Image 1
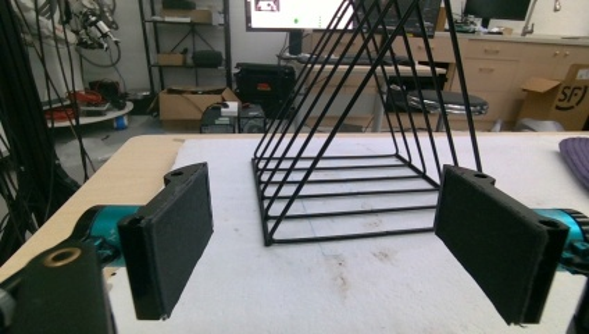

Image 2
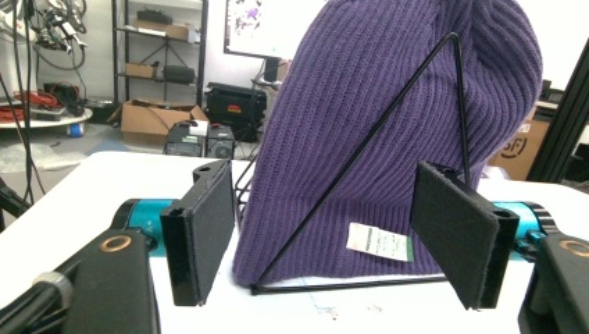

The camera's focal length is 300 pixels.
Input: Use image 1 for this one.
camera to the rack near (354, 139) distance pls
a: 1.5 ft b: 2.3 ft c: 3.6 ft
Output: a
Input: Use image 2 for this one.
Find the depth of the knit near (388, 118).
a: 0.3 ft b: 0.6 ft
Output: b
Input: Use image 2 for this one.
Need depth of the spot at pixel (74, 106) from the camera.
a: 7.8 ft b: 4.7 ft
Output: a
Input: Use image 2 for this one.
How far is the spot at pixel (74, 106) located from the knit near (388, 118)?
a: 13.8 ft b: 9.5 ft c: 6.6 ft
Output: b
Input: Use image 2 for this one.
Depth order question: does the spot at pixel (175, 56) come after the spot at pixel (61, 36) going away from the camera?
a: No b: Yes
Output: b
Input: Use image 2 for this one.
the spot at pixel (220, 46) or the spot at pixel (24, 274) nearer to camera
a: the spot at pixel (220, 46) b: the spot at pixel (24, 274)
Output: b
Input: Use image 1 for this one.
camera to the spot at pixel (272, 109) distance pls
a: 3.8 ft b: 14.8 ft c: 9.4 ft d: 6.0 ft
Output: c
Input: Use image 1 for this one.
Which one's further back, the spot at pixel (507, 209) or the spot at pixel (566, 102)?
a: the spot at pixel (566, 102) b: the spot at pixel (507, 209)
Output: a
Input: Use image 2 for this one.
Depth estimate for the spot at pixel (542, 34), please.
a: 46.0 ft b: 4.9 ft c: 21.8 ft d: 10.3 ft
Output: d
